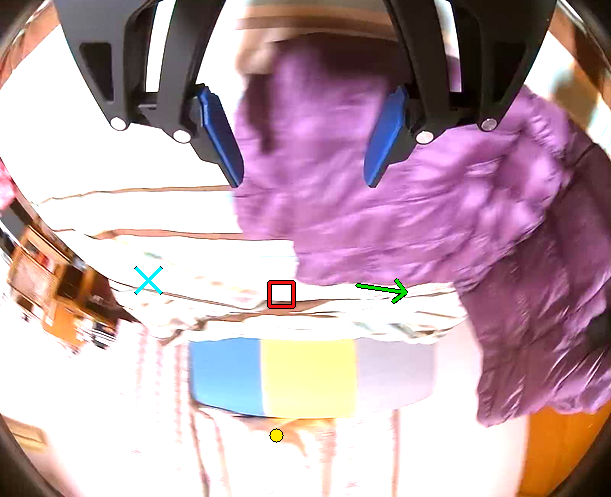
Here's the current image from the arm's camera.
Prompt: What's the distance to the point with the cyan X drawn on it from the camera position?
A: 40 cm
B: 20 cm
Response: A

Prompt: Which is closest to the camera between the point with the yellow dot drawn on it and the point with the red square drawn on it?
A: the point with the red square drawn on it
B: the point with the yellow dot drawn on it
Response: A

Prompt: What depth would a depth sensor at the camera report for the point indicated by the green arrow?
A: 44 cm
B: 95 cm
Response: A

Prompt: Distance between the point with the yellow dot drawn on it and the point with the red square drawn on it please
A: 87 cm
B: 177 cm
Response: A

